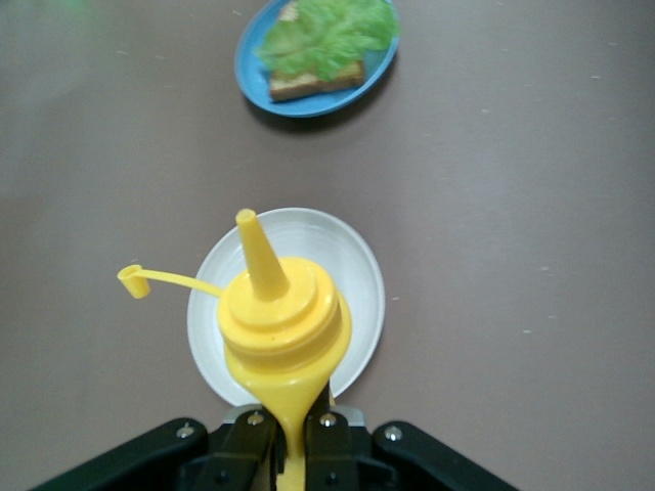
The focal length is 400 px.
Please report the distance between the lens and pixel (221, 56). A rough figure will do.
52 cm
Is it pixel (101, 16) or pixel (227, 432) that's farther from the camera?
Pixel (101, 16)
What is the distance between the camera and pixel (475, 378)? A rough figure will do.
34 cm
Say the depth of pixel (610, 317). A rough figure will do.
33 cm
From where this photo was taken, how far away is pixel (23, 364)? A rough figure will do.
47 cm
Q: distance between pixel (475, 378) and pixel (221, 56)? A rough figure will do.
49 cm
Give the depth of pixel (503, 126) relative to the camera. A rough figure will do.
40 cm
